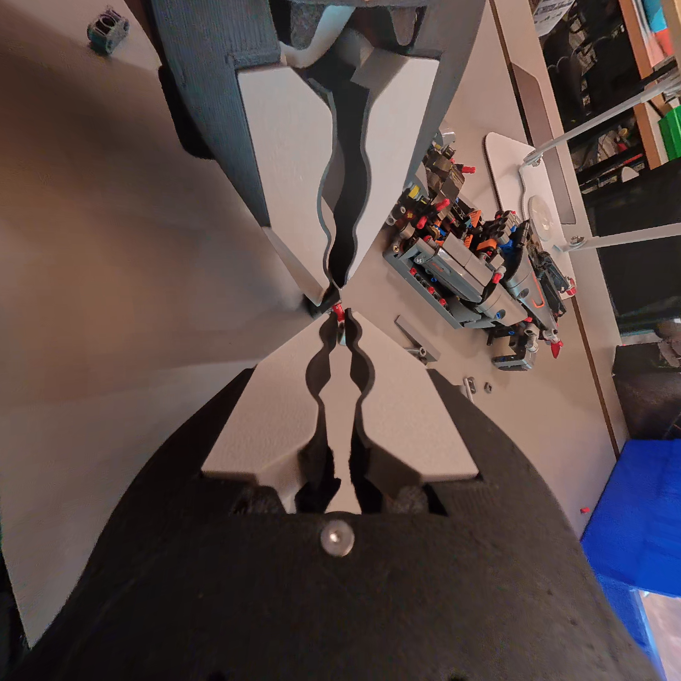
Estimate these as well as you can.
Input: Which is nearer to the camera, would you say: the surface at (284, 340) or the blue bin seen at (641, 516)?
Output: surface at (284, 340)
Input: Distance of the surface at (0, 576) from the lens, in centimetres? Number only.
Output: 10
Input: What's the z-distance of the surface at (338, 275) from the camera, in centimetres? Number only.
Output: 15
Input: How far does the camera sit from the surface at (413, 324), in centimetres? Number only.
Output: 24
Input: The surface at (408, 116) or the surface at (192, 298), farther from camera?
Output: surface at (192, 298)
